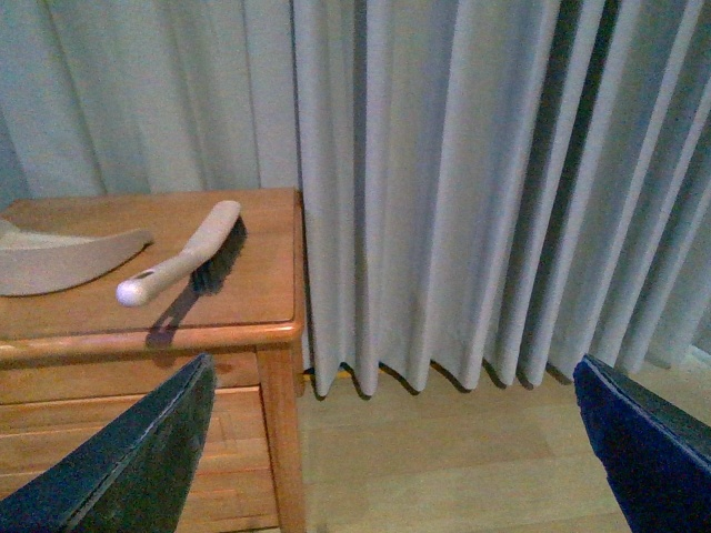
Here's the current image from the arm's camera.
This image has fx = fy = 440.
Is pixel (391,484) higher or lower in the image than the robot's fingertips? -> In the image, pixel (391,484) appears lower than the robot's fingertips.
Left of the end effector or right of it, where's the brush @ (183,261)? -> The answer is left.
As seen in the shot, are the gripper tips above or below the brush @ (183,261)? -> In the shot, the gripper tips are below the brush @ (183,261).
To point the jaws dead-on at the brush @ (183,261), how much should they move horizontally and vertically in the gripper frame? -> The gripper should go 17.8 centimeters left and 13.9 centimeters down.
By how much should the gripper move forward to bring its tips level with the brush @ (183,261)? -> 30.4 centimeters forward.
